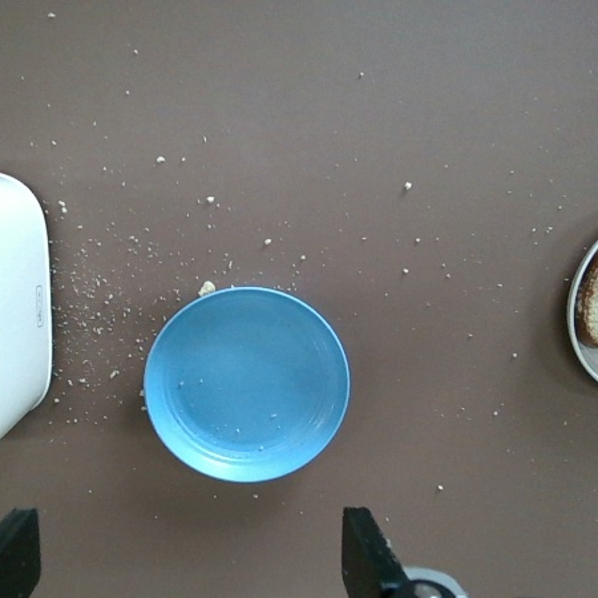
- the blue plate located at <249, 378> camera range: 0.513 meters
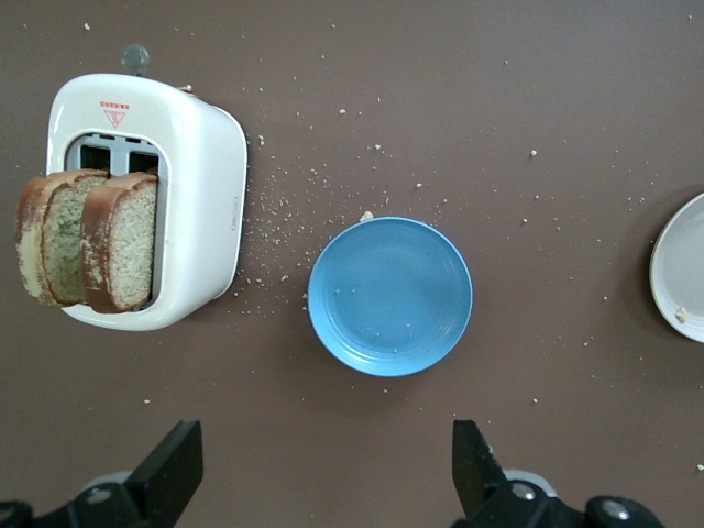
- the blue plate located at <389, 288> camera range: 0.529 meters
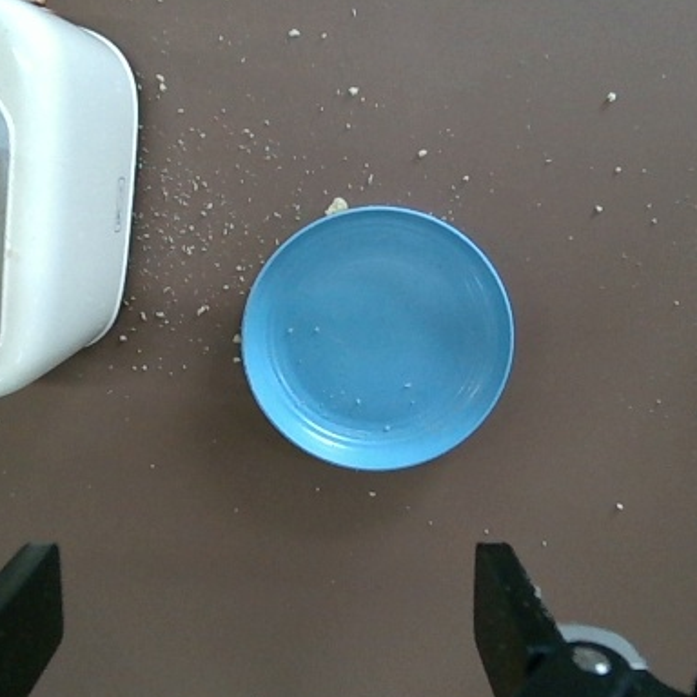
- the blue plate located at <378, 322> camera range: 0.527 meters
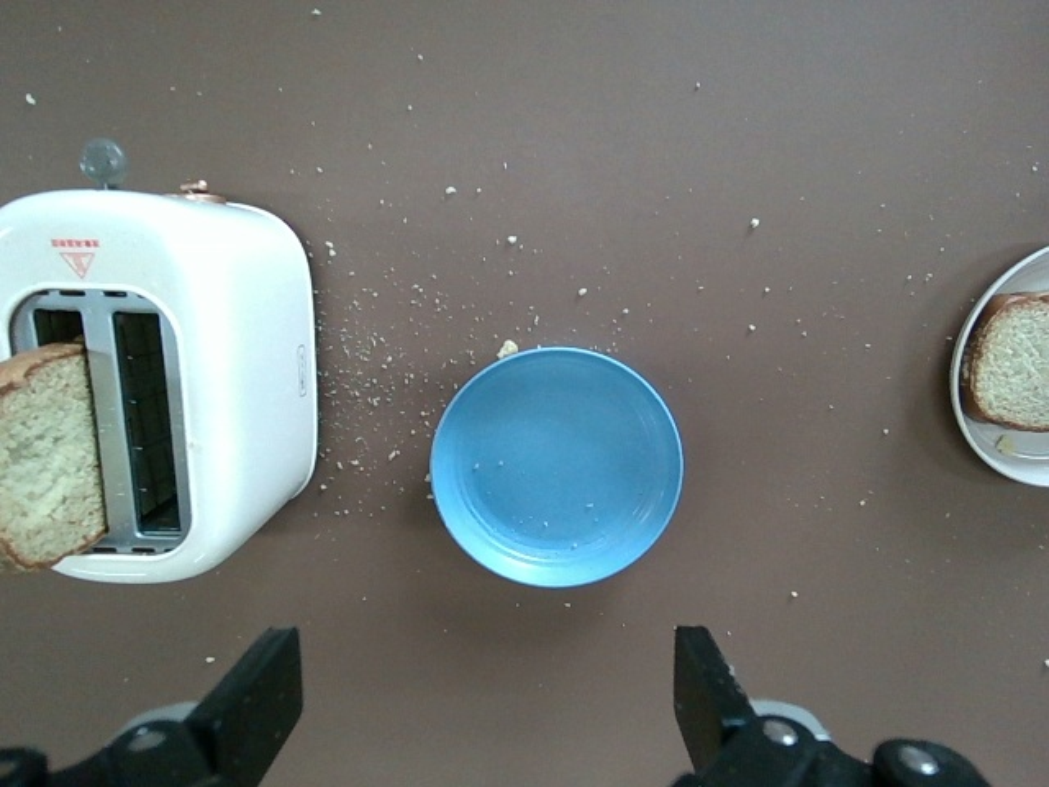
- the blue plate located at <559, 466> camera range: 0.517 meters
